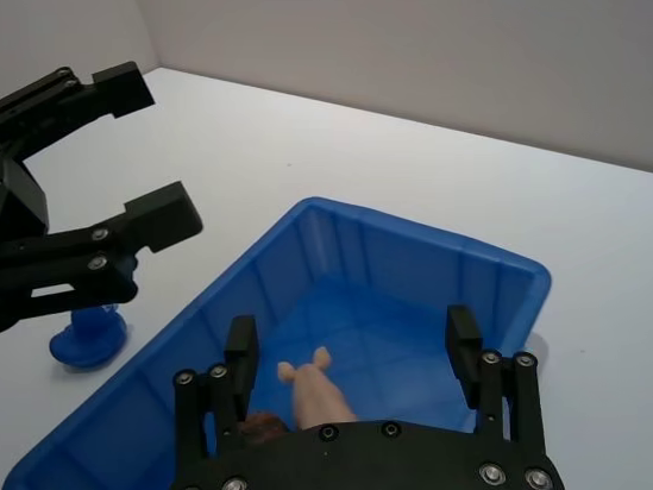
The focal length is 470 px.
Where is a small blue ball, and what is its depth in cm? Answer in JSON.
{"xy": [85, 337], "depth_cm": 33.6}
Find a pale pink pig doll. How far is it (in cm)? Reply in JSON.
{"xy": [318, 396], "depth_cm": 24.1}
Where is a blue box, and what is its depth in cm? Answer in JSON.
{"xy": [434, 244], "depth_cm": 29.4}
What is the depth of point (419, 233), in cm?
30.2
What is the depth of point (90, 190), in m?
0.549
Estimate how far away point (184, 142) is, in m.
0.602
